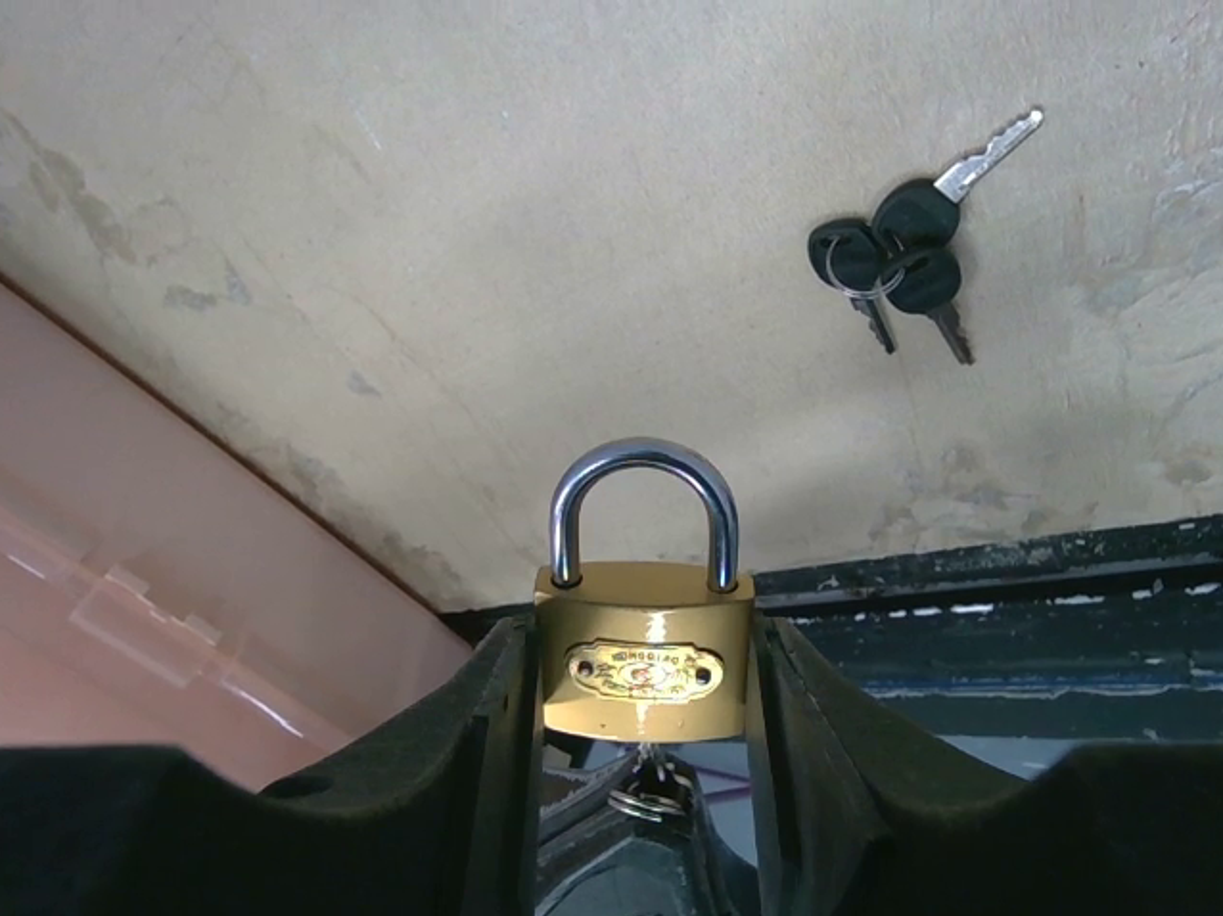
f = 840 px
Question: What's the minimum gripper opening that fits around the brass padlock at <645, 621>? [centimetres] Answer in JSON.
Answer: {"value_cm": 3.6}

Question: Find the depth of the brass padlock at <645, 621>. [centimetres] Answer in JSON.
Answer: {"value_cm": 13.3}

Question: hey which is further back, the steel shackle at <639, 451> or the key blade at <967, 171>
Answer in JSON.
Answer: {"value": "key blade"}

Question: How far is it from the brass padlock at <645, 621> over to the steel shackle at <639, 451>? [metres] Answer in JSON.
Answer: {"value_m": 0.027}

